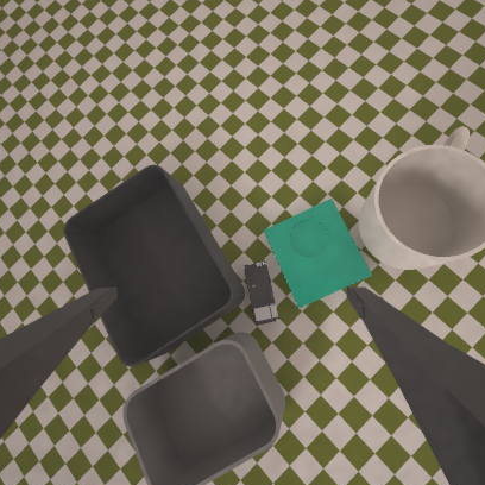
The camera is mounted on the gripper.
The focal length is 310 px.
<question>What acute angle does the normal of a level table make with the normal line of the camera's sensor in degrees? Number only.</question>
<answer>16</answer>
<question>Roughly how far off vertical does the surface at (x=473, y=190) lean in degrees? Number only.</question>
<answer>0</answer>
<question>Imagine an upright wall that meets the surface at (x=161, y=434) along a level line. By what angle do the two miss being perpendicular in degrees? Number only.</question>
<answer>90</answer>
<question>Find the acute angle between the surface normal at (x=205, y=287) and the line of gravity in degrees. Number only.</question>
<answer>0</answer>
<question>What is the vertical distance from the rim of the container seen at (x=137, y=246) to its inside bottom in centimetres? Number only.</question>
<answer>4.7</answer>
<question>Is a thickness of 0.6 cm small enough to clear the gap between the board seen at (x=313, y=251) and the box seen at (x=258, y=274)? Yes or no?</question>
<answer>Yes</answer>
